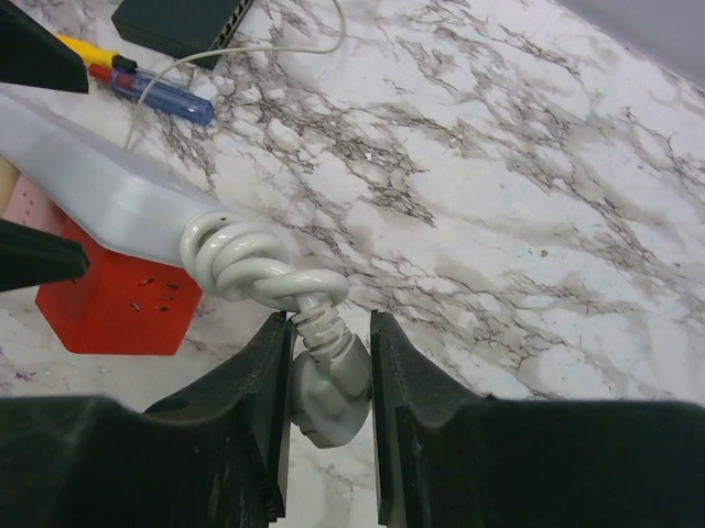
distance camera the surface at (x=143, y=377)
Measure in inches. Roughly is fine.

13 inches

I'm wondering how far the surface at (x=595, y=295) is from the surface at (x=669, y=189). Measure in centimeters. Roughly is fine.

15 centimeters

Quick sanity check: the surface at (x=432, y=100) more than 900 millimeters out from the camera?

No

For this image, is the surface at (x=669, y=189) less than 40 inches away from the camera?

Yes

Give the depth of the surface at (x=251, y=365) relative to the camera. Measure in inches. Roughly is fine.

4 inches

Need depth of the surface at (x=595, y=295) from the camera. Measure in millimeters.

385 millimeters

